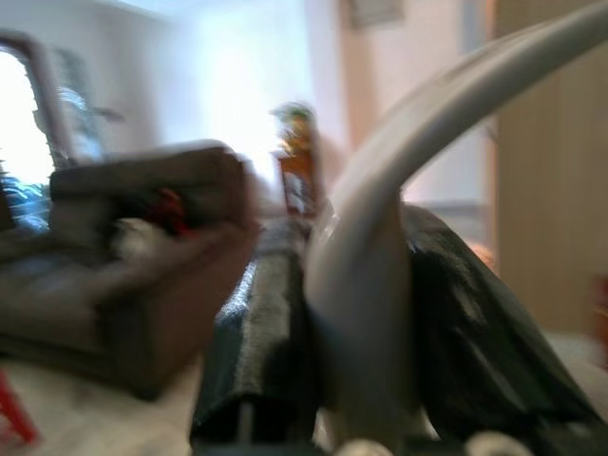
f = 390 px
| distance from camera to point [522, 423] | 3.0 inches |
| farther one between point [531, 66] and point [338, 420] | point [531, 66] |
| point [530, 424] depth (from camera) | 3.0 inches |
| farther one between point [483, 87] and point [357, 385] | point [483, 87] |
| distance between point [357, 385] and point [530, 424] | 1.5 inches |
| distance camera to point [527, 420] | 3.0 inches |
